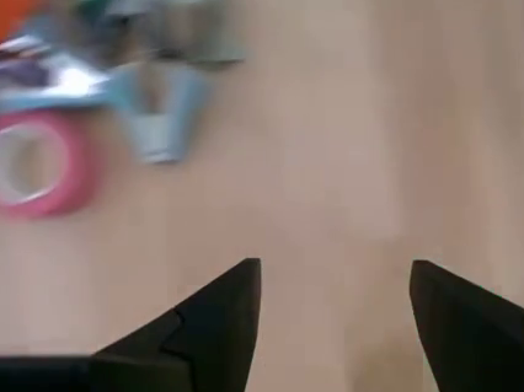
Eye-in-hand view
To push the pink tape roll toward the gripper, which side of it should your hand go on, left or right, as seen from the camera? -> left
Suppose the arm on whichever side of the frame is closer handles the pink tape roll. Is that the right-side arm? -> no
